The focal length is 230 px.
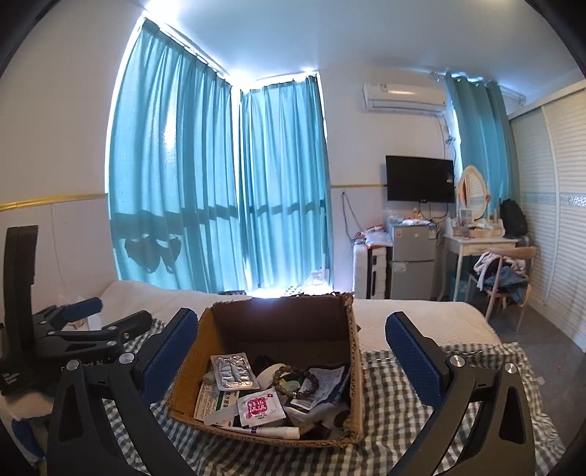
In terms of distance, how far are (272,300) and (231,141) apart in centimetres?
212.3

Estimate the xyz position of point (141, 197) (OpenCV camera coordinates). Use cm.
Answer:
(-85.3, -27.0, 104.5)

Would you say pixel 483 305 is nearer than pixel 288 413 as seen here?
No

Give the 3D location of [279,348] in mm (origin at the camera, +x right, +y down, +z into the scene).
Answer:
(-29, 215, 438)

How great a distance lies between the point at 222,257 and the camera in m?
2.019

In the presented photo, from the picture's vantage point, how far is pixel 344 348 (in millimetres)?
409

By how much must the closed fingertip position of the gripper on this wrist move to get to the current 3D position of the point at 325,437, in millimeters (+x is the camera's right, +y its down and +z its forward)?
(42, 219, 88)

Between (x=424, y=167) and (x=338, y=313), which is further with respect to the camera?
(x=424, y=167)

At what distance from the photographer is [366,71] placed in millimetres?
1743

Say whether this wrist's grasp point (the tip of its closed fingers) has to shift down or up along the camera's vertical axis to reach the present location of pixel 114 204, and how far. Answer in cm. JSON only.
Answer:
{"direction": "up", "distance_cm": 24.1}

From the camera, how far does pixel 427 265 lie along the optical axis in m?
1.643

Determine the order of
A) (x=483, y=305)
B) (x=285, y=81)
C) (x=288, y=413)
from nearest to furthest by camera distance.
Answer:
(x=288, y=413)
(x=483, y=305)
(x=285, y=81)

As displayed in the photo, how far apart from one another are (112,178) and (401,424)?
136.7cm

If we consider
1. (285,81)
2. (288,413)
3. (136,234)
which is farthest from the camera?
(285,81)

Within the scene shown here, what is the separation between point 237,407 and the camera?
0.262 meters

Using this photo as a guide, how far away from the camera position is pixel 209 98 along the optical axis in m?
1.604

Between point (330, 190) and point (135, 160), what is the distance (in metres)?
1.674

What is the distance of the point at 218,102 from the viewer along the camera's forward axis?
69.35 inches

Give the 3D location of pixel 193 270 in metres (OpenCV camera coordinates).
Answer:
(-0.702, 0.174, 1.487)

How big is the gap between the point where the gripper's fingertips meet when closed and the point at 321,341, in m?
0.347

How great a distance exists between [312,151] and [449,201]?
4.791ft

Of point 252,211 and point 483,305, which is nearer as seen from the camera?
point 483,305

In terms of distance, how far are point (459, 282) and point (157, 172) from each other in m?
2.367

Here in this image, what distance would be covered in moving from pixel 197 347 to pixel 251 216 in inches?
83.01

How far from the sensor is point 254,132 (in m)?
2.219

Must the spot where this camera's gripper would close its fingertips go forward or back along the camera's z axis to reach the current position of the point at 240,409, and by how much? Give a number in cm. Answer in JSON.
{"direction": "forward", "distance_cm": 12.4}

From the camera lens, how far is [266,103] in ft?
6.976
